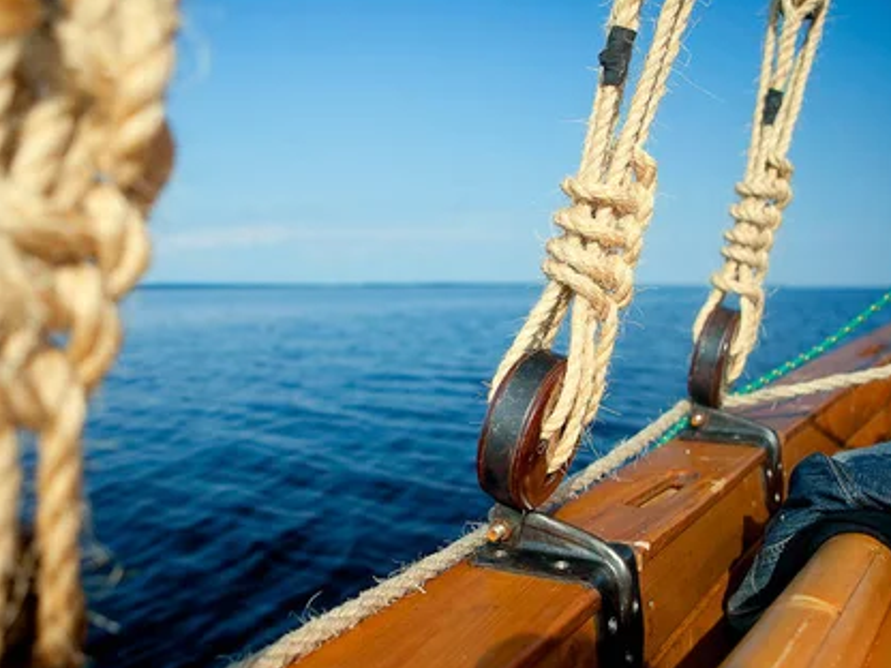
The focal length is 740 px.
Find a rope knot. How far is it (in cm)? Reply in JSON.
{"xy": [598, 240], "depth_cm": 64.7}
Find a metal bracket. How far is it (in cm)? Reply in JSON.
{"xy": [583, 568], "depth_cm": 66.9}
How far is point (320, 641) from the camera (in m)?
0.576
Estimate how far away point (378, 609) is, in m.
0.622
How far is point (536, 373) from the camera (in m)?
0.660
